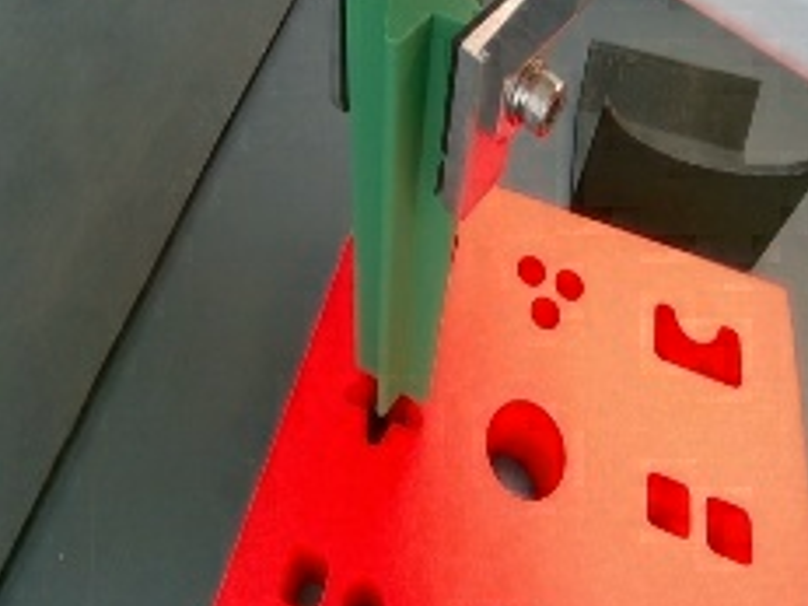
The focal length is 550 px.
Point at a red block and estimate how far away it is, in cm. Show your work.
Pixel: (659, 530)
Edge pixels: (278, 437), (802, 437)
Span in the image = 802 - 278 = 524 px
Actual span ≈ 24.1 cm
Depth = focal length × actual span / span in the image = 550 × 24.1 / 524 = 25.3 cm
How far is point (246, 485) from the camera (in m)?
0.29
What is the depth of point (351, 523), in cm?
23.1
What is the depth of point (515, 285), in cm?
28.7
